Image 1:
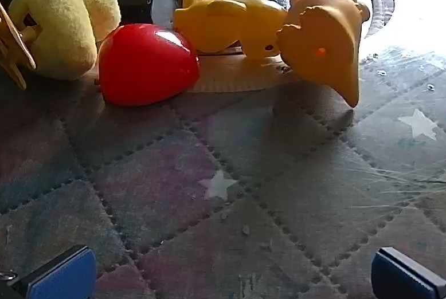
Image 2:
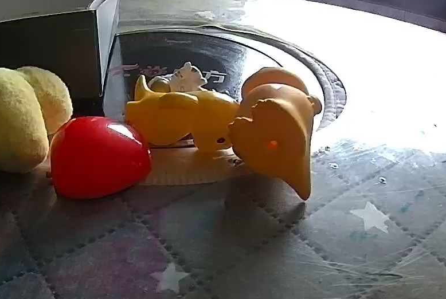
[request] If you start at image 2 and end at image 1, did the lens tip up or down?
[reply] Down.
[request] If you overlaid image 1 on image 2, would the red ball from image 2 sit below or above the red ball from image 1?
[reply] Below.
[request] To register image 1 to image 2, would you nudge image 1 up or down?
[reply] Down.
